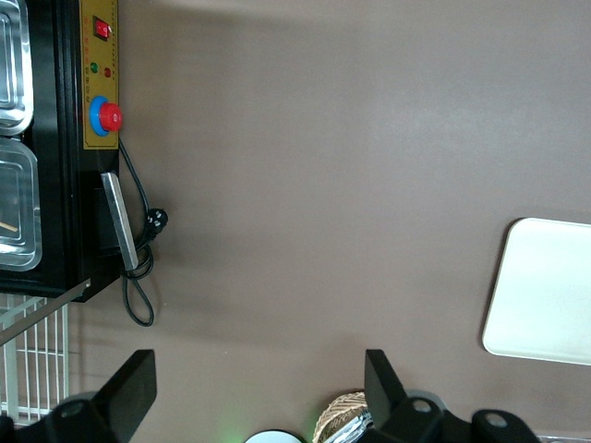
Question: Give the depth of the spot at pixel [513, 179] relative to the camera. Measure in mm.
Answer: 579 millimeters.

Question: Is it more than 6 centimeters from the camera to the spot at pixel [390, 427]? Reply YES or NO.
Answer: YES.

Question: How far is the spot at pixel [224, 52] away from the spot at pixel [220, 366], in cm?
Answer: 54.9 centimeters.

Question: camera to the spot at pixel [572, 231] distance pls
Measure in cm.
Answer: 59.1 centimeters.

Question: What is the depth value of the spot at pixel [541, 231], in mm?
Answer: 593 millimeters.

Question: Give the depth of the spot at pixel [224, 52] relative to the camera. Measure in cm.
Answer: 55.1 centimeters.

